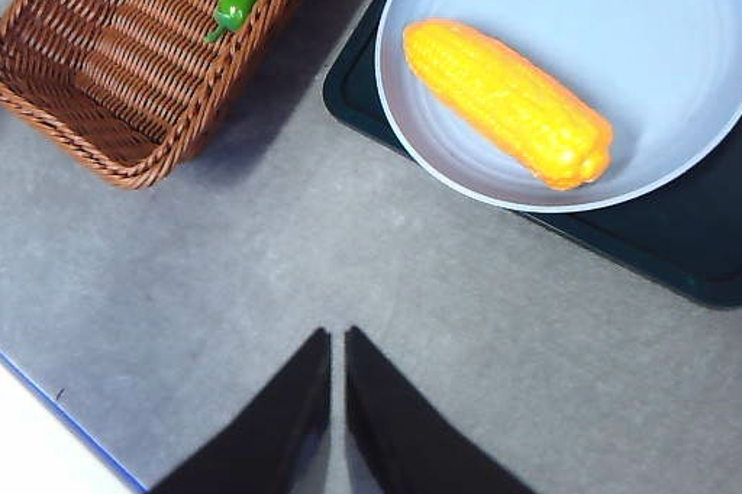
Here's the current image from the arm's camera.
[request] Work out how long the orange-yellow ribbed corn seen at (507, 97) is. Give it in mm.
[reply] 132 millimetres
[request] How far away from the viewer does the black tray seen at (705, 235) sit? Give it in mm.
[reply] 322 millimetres
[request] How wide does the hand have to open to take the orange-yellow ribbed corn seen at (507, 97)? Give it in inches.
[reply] 1.7 inches
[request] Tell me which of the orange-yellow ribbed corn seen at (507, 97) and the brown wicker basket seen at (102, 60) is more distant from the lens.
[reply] the brown wicker basket
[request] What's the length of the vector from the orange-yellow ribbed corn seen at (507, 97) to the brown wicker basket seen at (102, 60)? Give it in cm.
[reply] 31.0 centimetres
